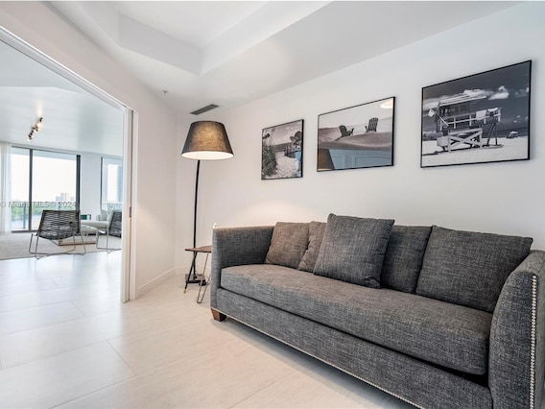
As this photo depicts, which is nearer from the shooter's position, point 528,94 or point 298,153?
point 528,94

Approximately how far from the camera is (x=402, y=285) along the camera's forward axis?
1.88 m

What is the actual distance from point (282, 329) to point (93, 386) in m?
1.12

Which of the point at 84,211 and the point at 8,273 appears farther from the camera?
the point at 84,211

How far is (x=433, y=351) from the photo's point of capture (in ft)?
4.25

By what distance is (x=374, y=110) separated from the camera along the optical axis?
2450mm

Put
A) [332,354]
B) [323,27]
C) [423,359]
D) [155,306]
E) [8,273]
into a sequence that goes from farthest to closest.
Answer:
[8,273], [155,306], [323,27], [332,354], [423,359]

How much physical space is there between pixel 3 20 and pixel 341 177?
2.53 meters

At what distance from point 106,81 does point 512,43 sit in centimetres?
306

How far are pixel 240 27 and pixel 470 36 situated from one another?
67.2 inches

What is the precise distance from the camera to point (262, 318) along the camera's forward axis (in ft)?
6.74

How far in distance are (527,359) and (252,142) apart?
295 cm

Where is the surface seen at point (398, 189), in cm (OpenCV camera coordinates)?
(101, -12, 234)

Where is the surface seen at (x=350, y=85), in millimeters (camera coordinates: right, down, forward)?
(706, -1077, 2625)

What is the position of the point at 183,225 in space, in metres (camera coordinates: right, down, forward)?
(-1.29, 0.30, 4.07)

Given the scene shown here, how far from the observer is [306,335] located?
1.77 m

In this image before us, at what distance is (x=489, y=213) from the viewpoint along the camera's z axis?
194 cm

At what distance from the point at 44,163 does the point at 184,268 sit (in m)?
6.31

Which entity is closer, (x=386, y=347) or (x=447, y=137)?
(x=386, y=347)

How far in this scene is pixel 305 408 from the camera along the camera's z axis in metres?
1.41

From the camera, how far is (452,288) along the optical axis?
65.2 inches

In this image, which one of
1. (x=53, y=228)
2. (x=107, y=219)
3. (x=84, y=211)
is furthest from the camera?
(x=84, y=211)

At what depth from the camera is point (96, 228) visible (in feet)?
20.8
